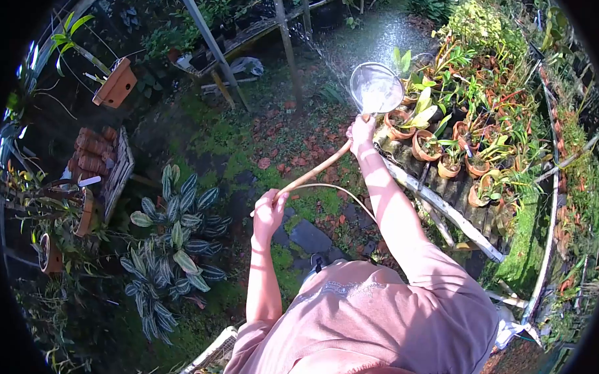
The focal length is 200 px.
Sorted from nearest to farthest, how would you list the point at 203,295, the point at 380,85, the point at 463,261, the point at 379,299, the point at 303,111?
1. the point at 379,299
2. the point at 380,85
3. the point at 463,261
4. the point at 203,295
5. the point at 303,111

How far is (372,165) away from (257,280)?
0.402m

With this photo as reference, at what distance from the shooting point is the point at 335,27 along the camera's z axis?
2012 mm

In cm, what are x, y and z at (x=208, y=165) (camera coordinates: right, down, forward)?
(-86.2, -20.7, 179.1)

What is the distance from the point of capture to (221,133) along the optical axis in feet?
6.124

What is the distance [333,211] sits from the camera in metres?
1.514

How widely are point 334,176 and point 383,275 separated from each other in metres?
1.260

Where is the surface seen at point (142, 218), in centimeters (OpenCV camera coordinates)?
(-105.8, 20.6, 105.2)

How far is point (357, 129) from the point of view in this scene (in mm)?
522

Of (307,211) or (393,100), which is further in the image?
(307,211)

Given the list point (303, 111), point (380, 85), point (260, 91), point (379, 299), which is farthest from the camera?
point (260, 91)

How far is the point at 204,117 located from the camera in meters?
1.976

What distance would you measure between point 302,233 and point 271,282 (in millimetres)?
1035

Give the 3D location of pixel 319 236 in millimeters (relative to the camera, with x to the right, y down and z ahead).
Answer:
(147, 365, 1455)

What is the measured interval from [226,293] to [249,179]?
1009 mm

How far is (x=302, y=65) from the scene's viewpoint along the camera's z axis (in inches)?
76.53

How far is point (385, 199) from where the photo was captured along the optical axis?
0.431 metres

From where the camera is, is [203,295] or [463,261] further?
[203,295]

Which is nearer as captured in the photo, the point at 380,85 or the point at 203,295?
the point at 380,85

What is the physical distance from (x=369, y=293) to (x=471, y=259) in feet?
4.935

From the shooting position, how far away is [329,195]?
156.2 centimetres

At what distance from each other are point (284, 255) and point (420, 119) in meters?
1.243

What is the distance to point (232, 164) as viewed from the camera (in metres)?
1.754
